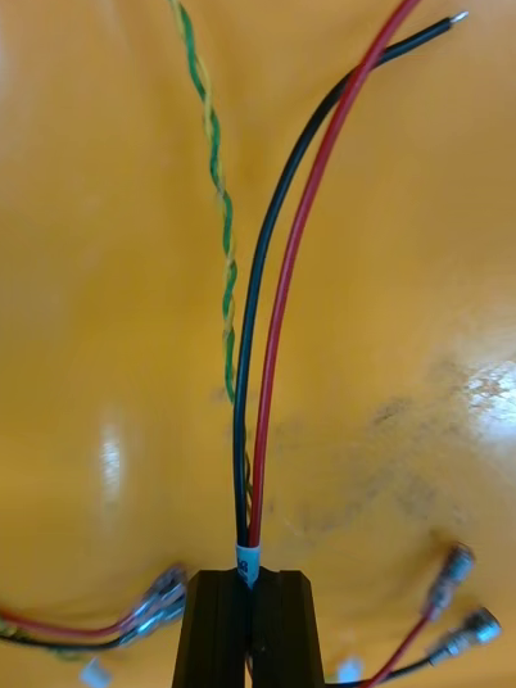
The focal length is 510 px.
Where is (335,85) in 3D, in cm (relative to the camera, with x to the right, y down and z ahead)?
(1.3, -4.4, 8.5)

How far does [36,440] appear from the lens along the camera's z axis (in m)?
0.11

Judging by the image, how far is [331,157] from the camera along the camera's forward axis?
0.09m

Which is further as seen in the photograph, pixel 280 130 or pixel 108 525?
pixel 108 525

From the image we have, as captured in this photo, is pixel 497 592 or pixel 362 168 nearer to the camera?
pixel 362 168

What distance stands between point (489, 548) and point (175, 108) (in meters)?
0.14

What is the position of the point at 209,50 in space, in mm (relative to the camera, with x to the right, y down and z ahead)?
(-8, -47, 81)

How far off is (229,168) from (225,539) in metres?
0.09

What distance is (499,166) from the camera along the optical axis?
93 mm

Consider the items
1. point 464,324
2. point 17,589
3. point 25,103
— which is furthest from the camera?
point 17,589

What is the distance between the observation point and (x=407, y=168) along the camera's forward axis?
0.09m

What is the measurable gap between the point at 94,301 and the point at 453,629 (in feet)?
0.47

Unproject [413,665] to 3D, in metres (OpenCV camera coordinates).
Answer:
(0.049, 0.102, 0.160)

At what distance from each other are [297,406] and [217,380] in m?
0.02

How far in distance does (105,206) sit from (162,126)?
1.7 centimetres

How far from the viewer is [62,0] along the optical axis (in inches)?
2.99

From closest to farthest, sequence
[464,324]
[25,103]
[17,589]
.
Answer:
[25,103], [464,324], [17,589]

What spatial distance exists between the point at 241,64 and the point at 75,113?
2.9 centimetres

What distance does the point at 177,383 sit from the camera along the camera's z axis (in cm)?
10.8

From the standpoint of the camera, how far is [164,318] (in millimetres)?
102

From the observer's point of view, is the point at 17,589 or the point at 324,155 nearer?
the point at 324,155

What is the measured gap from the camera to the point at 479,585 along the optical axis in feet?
0.48

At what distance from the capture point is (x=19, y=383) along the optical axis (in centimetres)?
10.6
